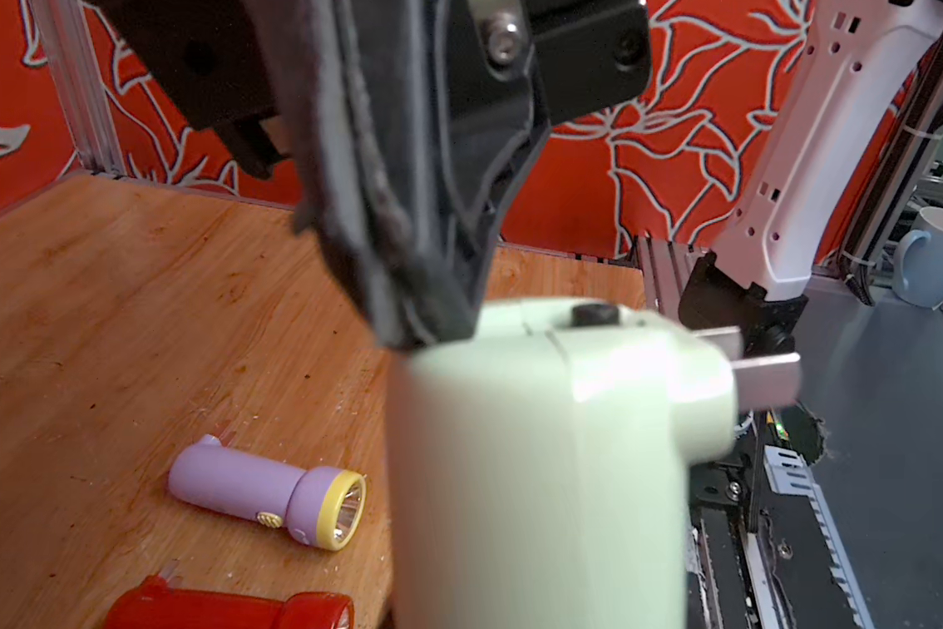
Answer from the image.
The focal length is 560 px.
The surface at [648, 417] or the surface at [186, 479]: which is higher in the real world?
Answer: the surface at [648, 417]
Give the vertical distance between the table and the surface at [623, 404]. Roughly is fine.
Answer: approx. 31 cm
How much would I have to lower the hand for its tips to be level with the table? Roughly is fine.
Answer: approx. 26 cm
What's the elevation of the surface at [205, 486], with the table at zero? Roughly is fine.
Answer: approx. 2 cm
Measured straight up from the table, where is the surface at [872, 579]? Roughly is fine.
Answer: approx. 0 cm
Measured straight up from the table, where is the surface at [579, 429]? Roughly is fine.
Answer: approx. 31 cm
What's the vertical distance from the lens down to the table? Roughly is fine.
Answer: approx. 35 cm
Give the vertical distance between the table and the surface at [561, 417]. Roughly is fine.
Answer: approx. 31 cm
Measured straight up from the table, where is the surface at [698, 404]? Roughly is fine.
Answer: approx. 31 cm
